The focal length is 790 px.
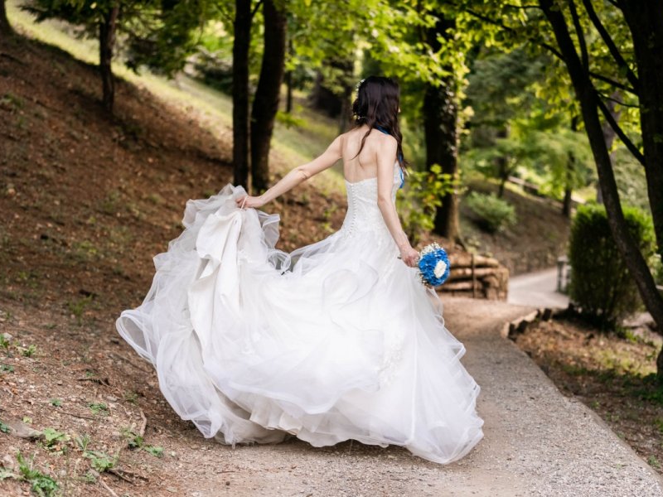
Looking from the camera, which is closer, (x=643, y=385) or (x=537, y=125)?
(x=643, y=385)

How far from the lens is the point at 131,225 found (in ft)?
42.8

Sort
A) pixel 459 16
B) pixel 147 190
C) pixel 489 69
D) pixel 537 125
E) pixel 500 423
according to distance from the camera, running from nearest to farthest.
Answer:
1. pixel 500 423
2. pixel 459 16
3. pixel 147 190
4. pixel 489 69
5. pixel 537 125

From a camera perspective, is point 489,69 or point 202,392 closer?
point 202,392

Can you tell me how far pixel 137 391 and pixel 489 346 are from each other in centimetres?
556

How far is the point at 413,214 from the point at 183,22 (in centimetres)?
630

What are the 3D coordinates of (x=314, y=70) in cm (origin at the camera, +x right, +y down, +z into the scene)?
(-73, -767, 3426)

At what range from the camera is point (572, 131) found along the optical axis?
27.5m

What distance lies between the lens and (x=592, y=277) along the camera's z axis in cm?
1439

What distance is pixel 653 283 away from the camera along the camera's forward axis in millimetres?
9989

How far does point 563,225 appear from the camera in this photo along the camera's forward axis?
33.2 meters

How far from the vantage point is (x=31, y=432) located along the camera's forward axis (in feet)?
15.3

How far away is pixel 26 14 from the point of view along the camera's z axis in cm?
2140

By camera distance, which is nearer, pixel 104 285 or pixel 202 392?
pixel 202 392

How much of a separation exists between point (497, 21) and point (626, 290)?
5884 mm

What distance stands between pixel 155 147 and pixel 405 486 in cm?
1318

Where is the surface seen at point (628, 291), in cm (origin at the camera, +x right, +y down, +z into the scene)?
(532, 76, 1417)

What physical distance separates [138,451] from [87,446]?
0.40m

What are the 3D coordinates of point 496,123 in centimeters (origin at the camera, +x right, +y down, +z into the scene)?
(538, -411, 2593)

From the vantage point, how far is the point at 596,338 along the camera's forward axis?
45.7 ft

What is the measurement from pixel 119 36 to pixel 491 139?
48.3 feet

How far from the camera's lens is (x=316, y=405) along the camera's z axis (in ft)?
17.6

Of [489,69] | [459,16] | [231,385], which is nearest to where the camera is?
[231,385]
